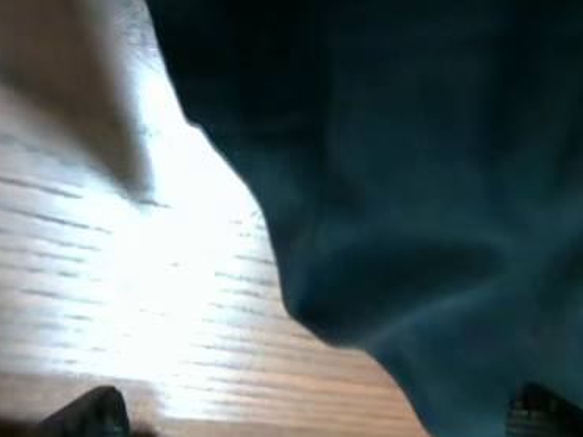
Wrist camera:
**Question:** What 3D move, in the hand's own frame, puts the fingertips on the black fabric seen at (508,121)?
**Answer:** You'd move 44 millimeters right, 44 millimeters up and 45 millimeters forward.

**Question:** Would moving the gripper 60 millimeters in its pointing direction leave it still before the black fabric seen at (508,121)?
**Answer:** no

